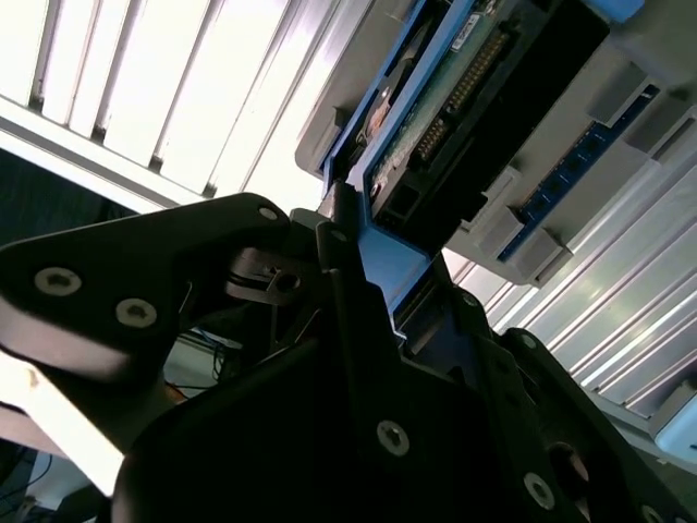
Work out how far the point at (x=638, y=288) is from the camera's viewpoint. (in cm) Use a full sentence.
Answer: Seen from the camera, the point at (x=638, y=288) lies at a depth of 34.8 cm.
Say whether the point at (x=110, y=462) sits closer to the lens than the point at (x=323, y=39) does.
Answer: Yes.
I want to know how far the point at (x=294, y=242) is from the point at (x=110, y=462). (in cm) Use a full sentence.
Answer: The distance of the point at (x=294, y=242) from the point at (x=110, y=462) is about 6.7 cm.
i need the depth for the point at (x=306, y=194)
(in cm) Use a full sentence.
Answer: Looking through the camera, the point at (x=306, y=194) is about 30.9 cm away.
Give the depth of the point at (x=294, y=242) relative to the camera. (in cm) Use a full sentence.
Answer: From the viewpoint of this photo, the point at (x=294, y=242) is 11.7 cm away.
